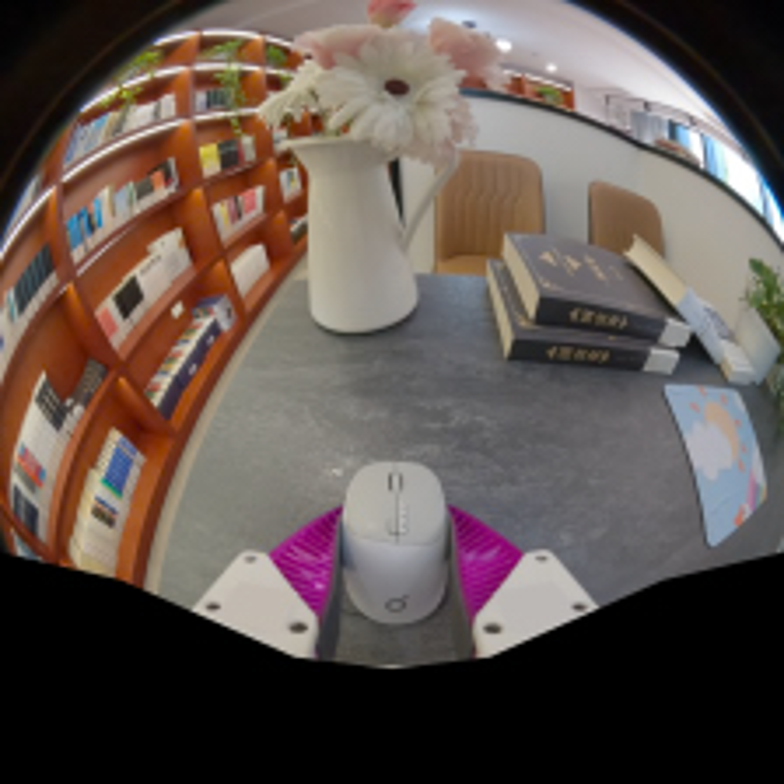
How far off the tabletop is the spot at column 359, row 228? 0.111 meters
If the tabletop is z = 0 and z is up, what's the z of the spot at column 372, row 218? 0.117 meters
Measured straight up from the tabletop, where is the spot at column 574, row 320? 0.043 meters
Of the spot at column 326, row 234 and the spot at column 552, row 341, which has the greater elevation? the spot at column 326, row 234
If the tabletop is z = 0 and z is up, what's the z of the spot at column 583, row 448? 0.000 meters
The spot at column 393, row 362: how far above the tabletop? 0.000 meters
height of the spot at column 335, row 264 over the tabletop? 0.077 meters
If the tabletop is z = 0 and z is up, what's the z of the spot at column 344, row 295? 0.045 meters
